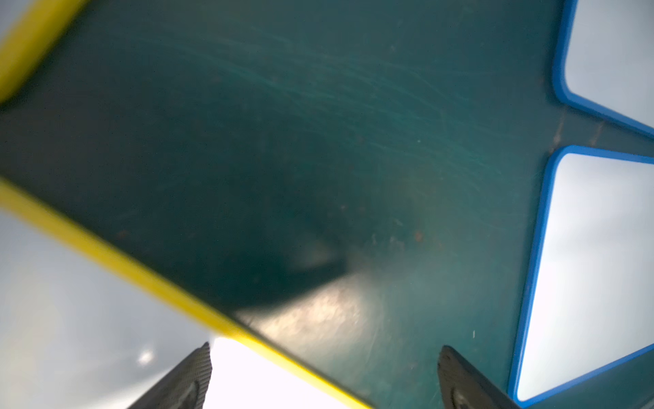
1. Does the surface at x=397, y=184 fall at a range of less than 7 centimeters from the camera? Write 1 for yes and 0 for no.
0
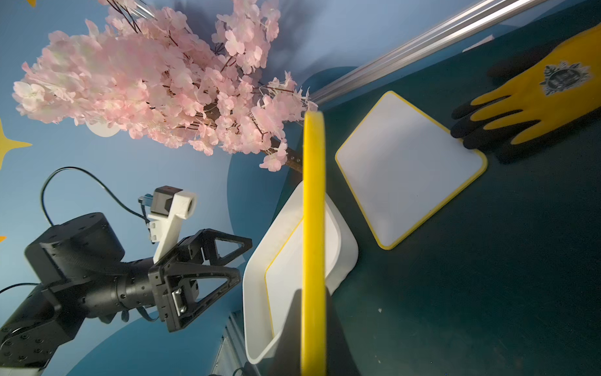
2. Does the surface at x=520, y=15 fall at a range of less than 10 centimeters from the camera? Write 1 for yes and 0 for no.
0
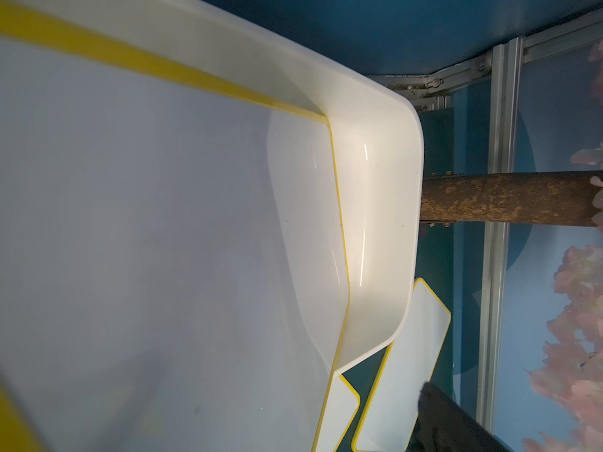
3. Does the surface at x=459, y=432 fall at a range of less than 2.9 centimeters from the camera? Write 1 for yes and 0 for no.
0
